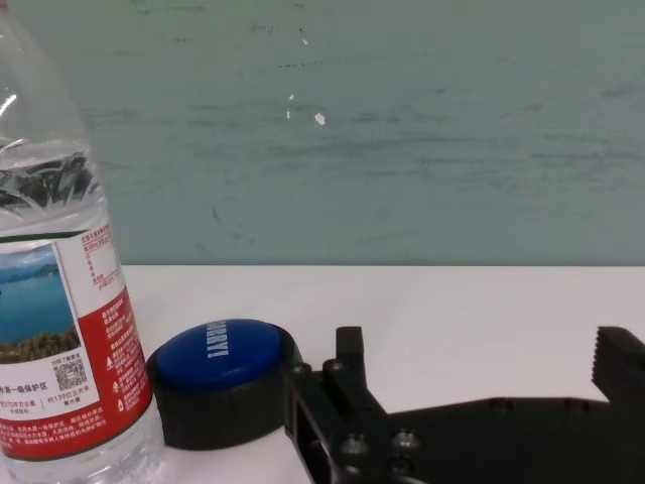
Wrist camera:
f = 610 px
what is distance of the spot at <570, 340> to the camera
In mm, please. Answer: 362 mm
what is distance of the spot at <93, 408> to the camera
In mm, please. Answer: 240 mm
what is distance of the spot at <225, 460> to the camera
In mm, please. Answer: 288 mm
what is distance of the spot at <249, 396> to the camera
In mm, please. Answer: 291 mm
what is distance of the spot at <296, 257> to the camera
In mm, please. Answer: 533 mm
